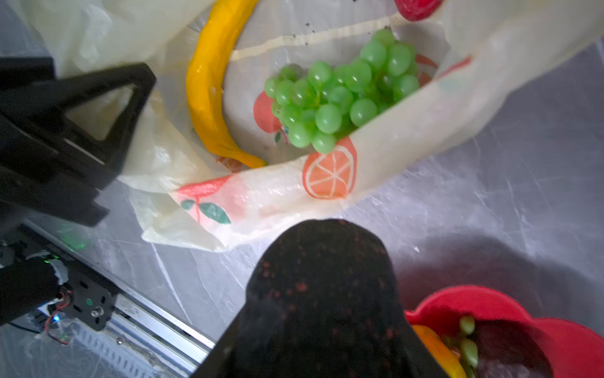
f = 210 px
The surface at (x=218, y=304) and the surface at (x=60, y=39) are 27.2 cm apart.
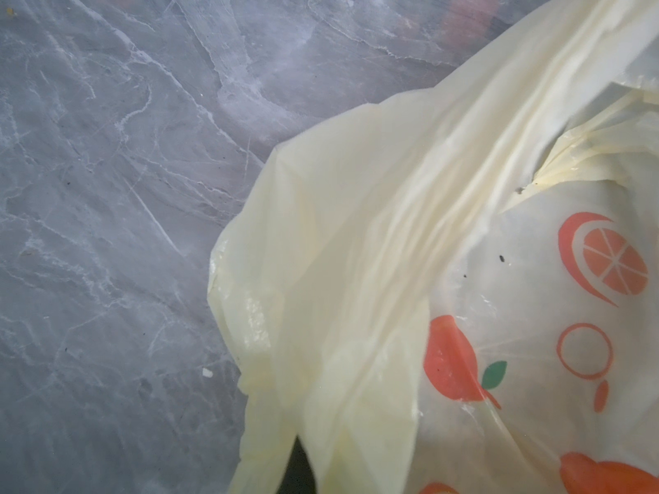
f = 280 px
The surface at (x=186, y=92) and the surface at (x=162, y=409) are 20.6 cm apart.
